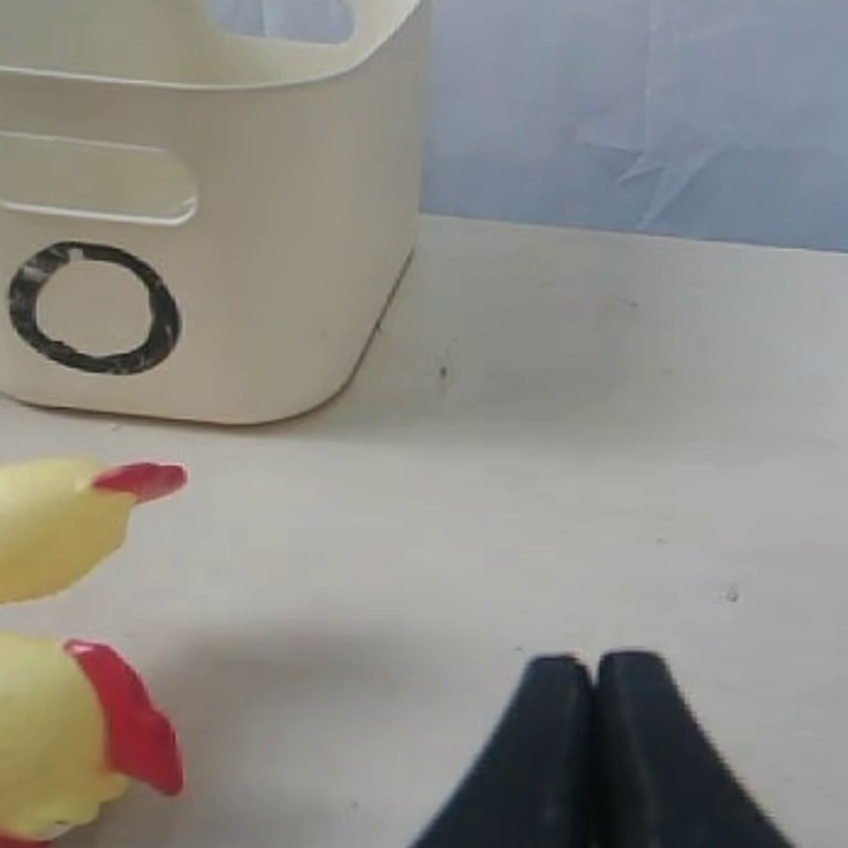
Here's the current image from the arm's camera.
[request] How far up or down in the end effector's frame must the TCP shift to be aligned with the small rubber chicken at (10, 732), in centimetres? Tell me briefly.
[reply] Move the gripper 10.2 centimetres down.
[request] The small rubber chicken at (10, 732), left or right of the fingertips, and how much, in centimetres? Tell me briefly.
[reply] About 14.0 centimetres left.
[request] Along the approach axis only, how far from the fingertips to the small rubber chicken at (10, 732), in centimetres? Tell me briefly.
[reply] Something like 15.0 centimetres.
